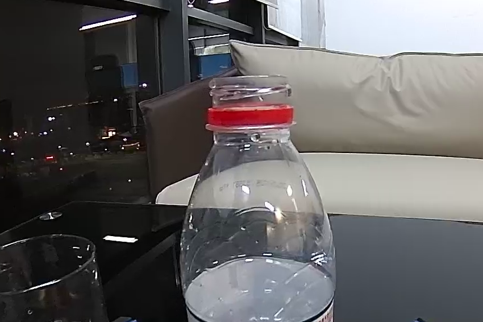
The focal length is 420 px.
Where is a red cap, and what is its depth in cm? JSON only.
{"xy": [248, 115], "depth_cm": 14.4}
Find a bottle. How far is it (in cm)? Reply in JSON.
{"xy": [257, 254], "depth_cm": 14.5}
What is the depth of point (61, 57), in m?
1.466
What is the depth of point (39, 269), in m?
0.229
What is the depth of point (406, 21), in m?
1.324
